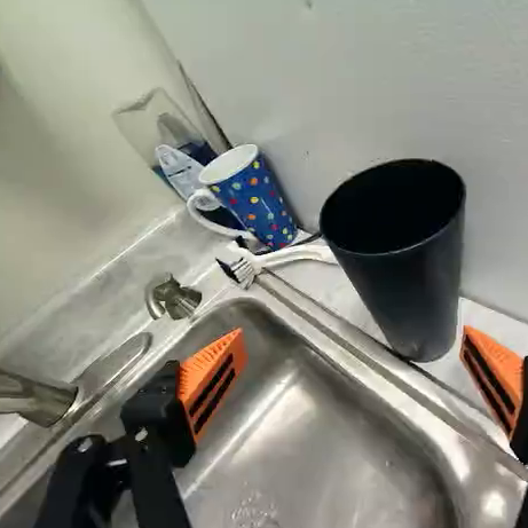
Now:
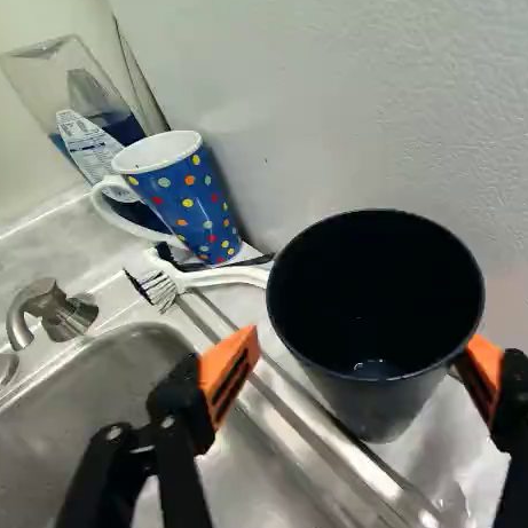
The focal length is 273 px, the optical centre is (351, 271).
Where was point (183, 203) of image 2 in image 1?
[251, 200]
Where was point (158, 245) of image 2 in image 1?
[237, 238]
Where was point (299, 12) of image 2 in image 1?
[315, 35]
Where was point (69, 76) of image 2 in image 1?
[160, 119]
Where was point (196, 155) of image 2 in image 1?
[256, 161]
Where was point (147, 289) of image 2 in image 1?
[234, 270]
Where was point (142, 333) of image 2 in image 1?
[235, 307]
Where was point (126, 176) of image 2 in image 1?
[210, 187]
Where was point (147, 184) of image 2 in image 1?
[225, 190]
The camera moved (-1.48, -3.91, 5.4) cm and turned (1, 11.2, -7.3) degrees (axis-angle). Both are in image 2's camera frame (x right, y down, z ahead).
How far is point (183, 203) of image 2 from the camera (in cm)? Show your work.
Match in image 1: (251, 200)
Lens distortion: small
Without the rotation = (251, 200) rotated by (-1, -11.2, 7.3) degrees = (197, 182)
Shift in y = 182 - 203 = -21 px
Pixels from centre = 182 - 271 = -89 px
Depth = (focal length * move down - pixels from centre * move ahead) / shift = (273 * (-3.91) - (-89) * 5.4) / (-21) = (-1067.43 - (-480.6)) / (-21) = -586.83 / (-21) = 27.9 cm
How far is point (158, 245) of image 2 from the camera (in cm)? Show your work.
Match in image 1: (237, 238)
Lens distortion: small
Without the rotation = (237, 238) rotated by (-1, -11.2, 7.3) degrees = (174, 220)
Shift in y = 220 - 245 = -25 px
Pixels from centre = 220 - 271 = -51 px
Depth = (focal length * move down - pixels from centre * move ahead) / shift = (273 * (-3.91) - (-51) * 5.4) / (-25) = (-1067.43 - (-275.4)) / (-25) = -792.03 / (-25) = 31.7 cm
